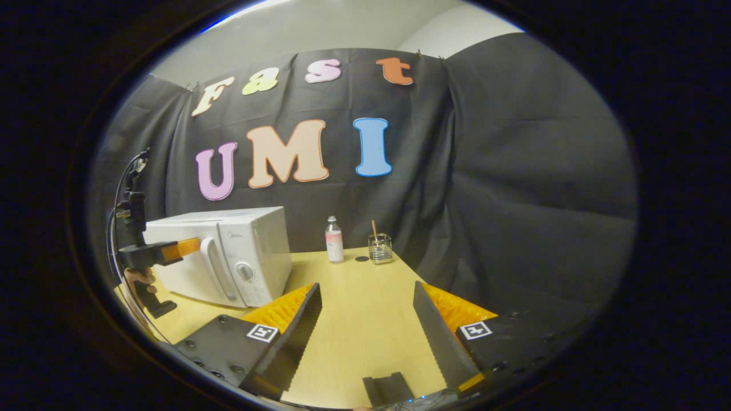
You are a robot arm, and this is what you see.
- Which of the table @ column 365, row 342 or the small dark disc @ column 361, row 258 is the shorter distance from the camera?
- the table
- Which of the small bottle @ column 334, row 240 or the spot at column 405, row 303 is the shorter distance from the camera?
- the spot at column 405, row 303
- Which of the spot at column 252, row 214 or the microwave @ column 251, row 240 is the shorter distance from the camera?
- the microwave @ column 251, row 240
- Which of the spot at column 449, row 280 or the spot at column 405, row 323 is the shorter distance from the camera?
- the spot at column 405, row 323
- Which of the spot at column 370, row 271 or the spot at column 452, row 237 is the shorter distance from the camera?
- the spot at column 370, row 271
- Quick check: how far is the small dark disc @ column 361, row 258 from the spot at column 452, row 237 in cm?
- 50.8 cm
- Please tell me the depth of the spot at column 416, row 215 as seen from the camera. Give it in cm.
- 86.7 cm
